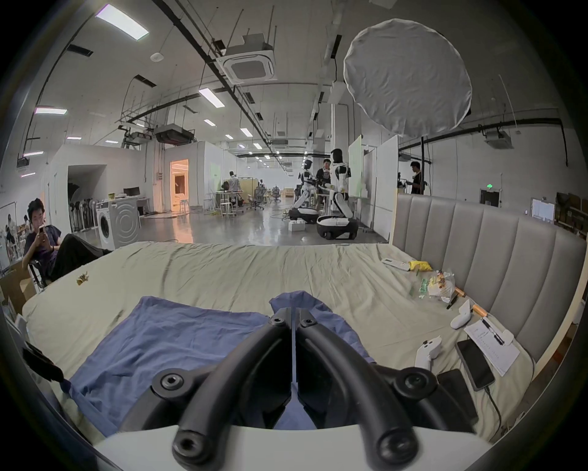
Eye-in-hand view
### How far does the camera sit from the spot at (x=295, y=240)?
2965 mm.

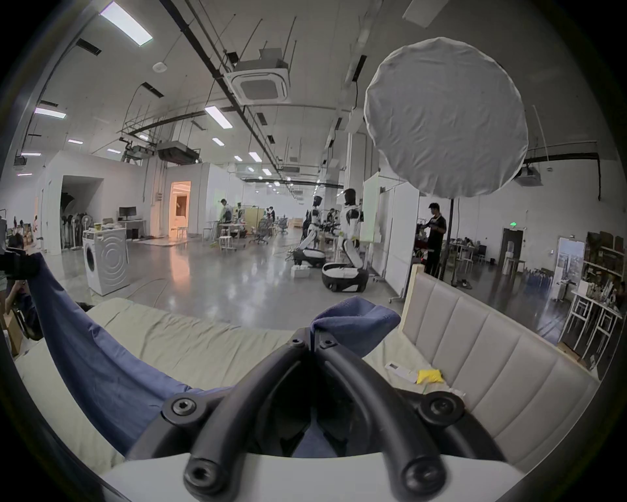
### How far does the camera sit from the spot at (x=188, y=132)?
4977 mm.

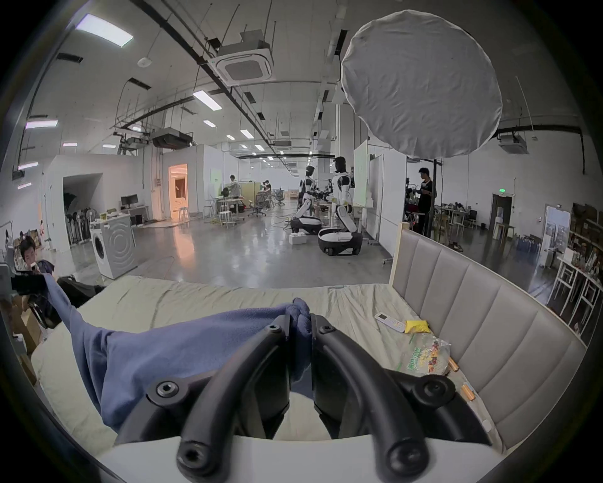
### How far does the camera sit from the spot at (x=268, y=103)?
5586 mm.

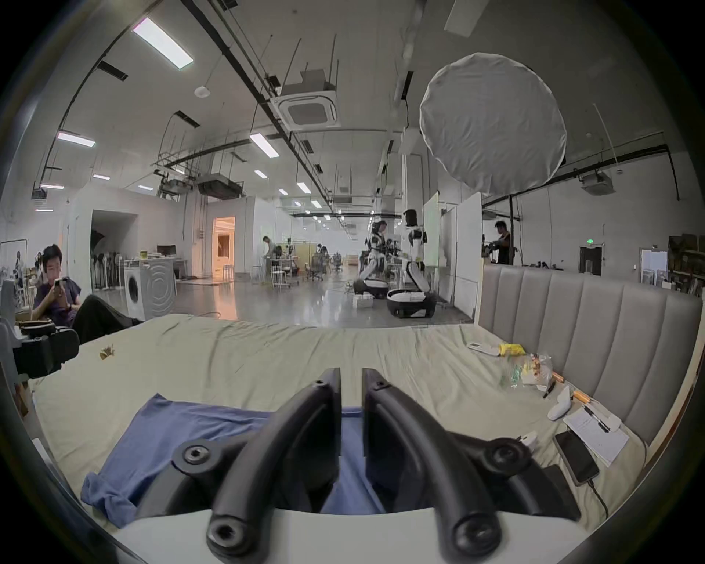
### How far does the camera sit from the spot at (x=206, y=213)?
6498 mm.

